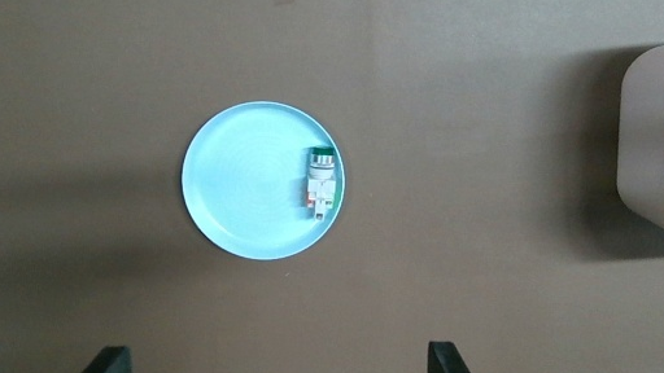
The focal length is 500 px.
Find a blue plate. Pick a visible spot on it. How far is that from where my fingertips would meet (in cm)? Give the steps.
Where the fingertips would meet: at (282, 355), depth ≈ 16.4 cm
Blue plate: at (245, 163), depth ≈ 58.2 cm
Forward = object depth - fingertip depth = 58.2 - 16.4 = 41.8 cm
Right of the fingertips ≈ -6.9 cm
Down from the fingertips ≈ -6.5 cm
Distance = √(forward² + right² + down²) = √(41.8² + (-6.9)² + (-6.5)²) = 42.9 cm
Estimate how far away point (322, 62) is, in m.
0.565
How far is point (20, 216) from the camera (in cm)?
59.0
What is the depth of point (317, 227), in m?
0.590
